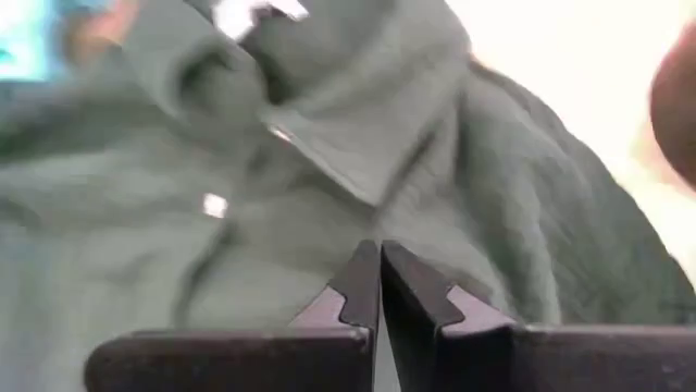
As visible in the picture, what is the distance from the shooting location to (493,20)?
0.17 m

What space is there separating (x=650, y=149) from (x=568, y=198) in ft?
0.13

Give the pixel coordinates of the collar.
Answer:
(325,130)

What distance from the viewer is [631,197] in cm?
15.0

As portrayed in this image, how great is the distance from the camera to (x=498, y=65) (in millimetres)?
172

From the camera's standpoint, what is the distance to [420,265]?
84 mm

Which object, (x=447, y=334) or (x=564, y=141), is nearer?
(x=447, y=334)

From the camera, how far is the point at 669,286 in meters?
0.14

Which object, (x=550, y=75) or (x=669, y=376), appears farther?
(x=550, y=75)

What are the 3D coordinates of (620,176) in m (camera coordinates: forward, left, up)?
(0.153, -0.120, 0.009)

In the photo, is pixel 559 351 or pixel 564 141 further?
pixel 564 141

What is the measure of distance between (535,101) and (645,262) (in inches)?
3.26

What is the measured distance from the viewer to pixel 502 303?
0.510ft

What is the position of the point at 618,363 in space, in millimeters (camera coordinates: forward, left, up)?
(34, -27, -16)

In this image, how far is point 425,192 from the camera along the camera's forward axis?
0.580 ft

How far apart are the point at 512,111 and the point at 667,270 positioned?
0.09 meters

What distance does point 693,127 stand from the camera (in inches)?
5.71
